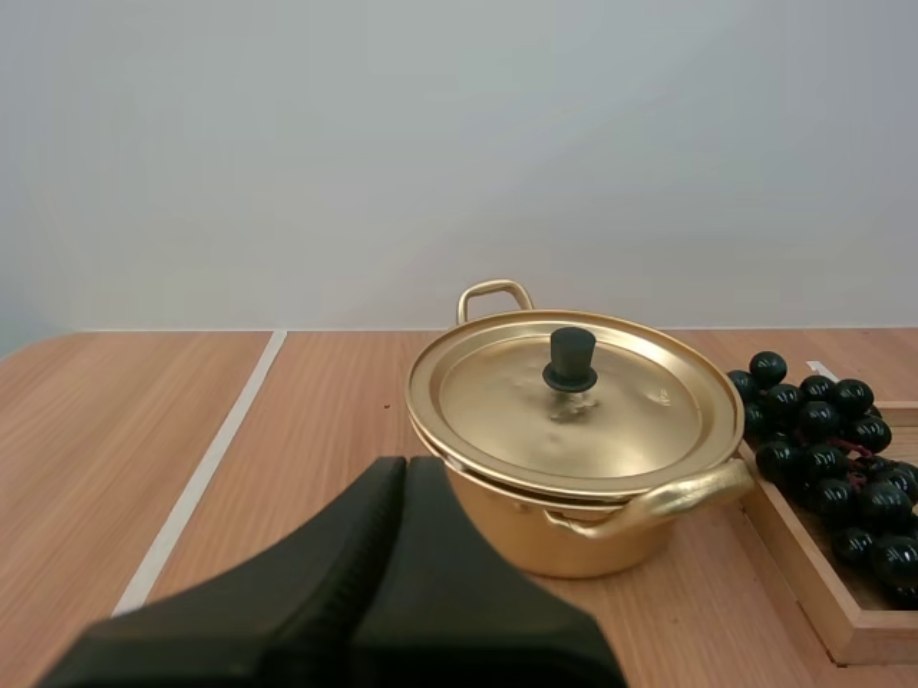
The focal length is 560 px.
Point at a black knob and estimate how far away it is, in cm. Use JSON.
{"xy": [568, 373], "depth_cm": 28.1}
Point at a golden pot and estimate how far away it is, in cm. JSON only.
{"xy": [581, 429], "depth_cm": 25.8}
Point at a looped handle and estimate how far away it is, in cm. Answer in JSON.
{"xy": [495, 285], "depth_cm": 36.8}
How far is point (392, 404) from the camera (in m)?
0.40
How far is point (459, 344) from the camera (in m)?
0.32
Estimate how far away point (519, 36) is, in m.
0.39
